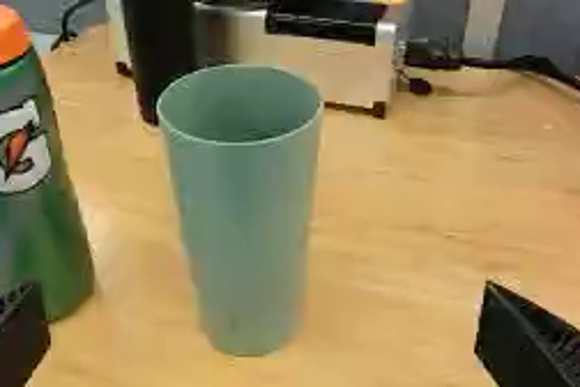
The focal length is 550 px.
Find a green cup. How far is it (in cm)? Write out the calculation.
Position in the image: (240, 125)
Opposite edges: (239, 65), (239, 353)
Size in pixels = 353 − 65 = 288 px
True size ≈ 17.4 cm
Depth = focal length × true size / size in pixels = 550 × 17.4 / 288 = 33.2 cm
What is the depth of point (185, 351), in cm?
34.8
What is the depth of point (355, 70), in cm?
57.3
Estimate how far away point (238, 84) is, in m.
0.321
